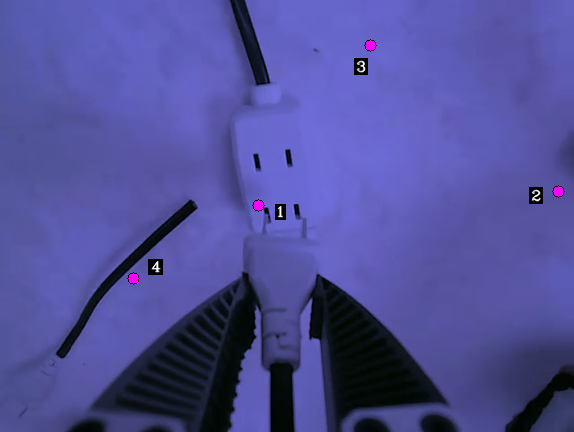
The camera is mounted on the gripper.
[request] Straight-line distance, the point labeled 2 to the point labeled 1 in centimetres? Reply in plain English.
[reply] Straight-line distance, the point labeled 2 to the point labeled 1: 14 cm.
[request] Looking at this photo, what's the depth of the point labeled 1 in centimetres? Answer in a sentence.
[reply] The estimated depth of the point labeled 1 from the camera is 18 cm.
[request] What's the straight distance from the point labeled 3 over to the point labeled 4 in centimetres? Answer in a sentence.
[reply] The vector from the point labeled 3 to the point labeled 4 has a length of 16 cm.
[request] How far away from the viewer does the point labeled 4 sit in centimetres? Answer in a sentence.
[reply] The point labeled 4 lies at roughly 21 cm from the camera.
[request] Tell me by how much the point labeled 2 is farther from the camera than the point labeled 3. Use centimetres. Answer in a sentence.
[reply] Along the optical axis, the point labeled 2 lies beyond the point labeled 3 by 3 cm.
